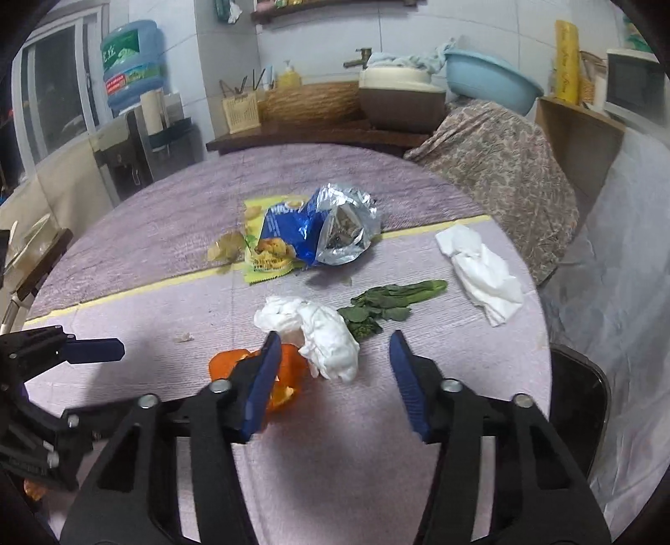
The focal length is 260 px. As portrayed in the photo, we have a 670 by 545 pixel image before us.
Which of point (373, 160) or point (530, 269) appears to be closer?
point (373, 160)

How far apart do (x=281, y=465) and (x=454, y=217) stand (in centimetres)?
29.4

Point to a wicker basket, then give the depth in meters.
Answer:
(309, 101), 0.653 meters

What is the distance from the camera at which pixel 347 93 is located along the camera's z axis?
653 millimetres

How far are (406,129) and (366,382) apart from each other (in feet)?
2.163

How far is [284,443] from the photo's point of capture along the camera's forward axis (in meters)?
0.124

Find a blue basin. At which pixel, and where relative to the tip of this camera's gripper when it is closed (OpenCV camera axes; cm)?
[490,80], offset (42.6, -56.2, 33.9)

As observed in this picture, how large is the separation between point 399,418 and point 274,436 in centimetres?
7.5

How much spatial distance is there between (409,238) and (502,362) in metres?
0.151

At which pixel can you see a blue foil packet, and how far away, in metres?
(322, 227), 0.200 metres

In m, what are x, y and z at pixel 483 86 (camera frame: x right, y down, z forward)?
(0.416, -0.518, 0.497)

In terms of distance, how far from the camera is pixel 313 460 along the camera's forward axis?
116mm

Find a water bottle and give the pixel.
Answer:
(129, 63)

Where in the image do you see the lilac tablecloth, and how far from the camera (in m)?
[335, 461], 0.115 m

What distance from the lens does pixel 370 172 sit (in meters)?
0.384

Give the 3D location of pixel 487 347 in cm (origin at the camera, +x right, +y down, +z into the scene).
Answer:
(10.9, 5.5, 15.8)

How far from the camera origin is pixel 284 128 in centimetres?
75.9

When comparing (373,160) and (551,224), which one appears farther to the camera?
(551,224)

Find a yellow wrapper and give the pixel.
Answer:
(259, 260)

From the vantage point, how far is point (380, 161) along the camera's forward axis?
41.7 centimetres

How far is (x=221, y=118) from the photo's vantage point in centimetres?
84.0

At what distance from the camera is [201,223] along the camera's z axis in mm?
313

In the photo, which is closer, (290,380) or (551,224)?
(290,380)
